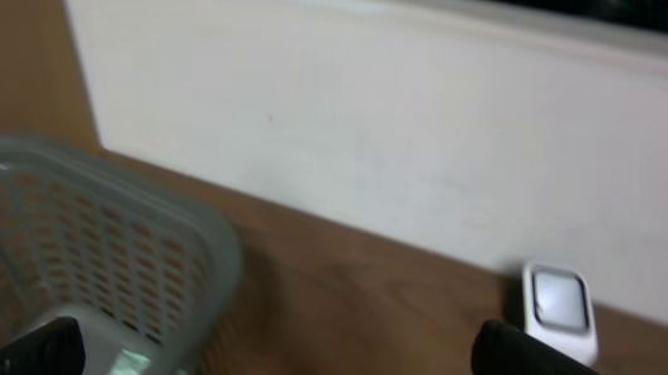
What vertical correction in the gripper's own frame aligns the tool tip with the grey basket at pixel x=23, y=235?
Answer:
162 millimeters down
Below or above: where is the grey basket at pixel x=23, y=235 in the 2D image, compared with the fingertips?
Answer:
above
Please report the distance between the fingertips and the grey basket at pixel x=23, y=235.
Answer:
approximately 443 millimeters
